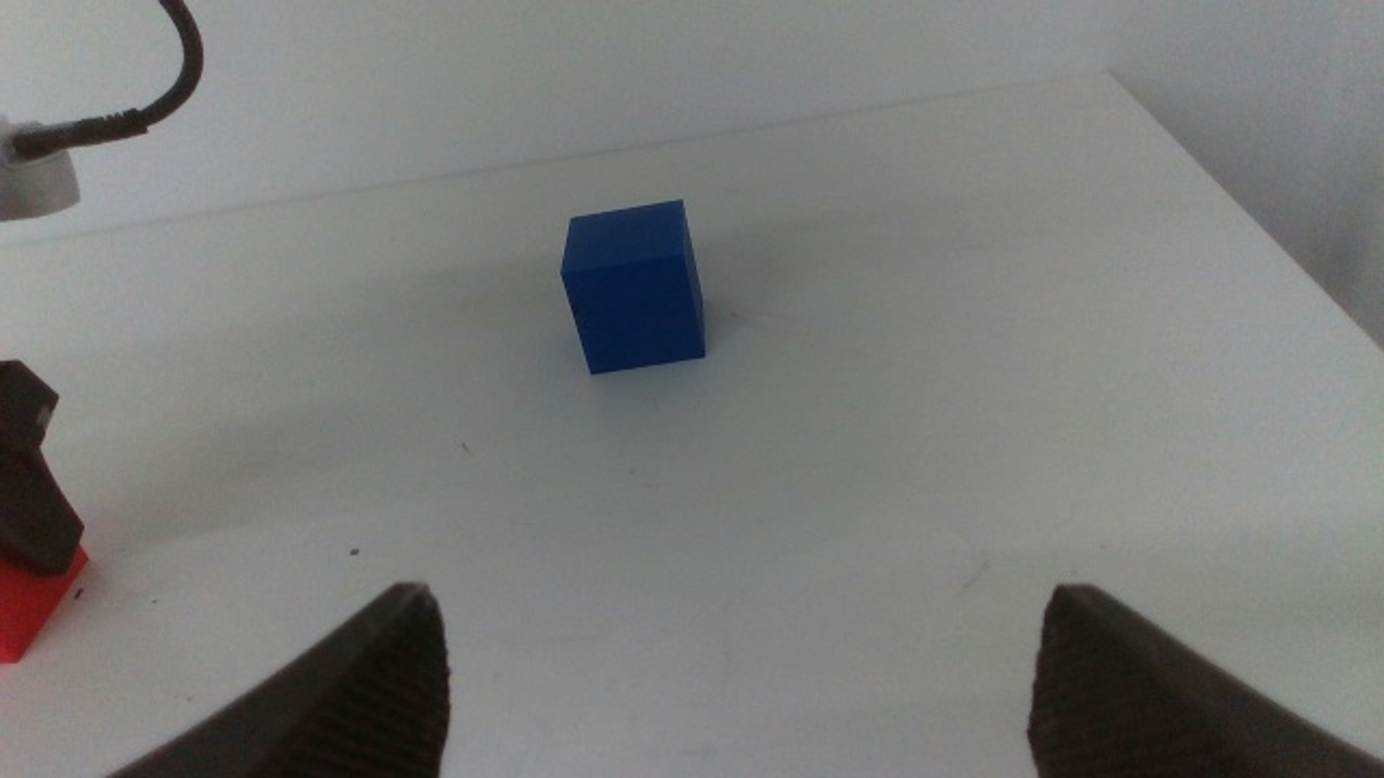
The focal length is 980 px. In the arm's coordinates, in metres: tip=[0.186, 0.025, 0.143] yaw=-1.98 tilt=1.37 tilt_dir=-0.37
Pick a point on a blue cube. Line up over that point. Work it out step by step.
Blue cube: at (632, 284)
Going straight down, the gripper lands: below the picture
Error right in the picture ≈ -0.047 m
Error up in the picture ≈ 0.275 m
Picture right, in the arm's axes = (cos(yaw), sin(yaw)) = (cos(-1.98), sin(-1.98)) = (-0.398, -0.917)
Picture up, in the arm's axes = (-sin(yaw), cos(yaw)) = (0.917, -0.398)
Move = error right × picture right + error up × picture up = -0.047 × (-0.398, -0.917) + 0.275 × (0.917, -0.398) = (0.271, -0.066) m
Goal = tip + move = (0.186, 0.025) + (0.271, -0.066) = (0.457, -0.041) m
Length of the move = √(0.271² + (-0.066)²) = 0.279 m
Lined up to begin with (within 0.02 m)? 0.279 ≥ 0.02, so no
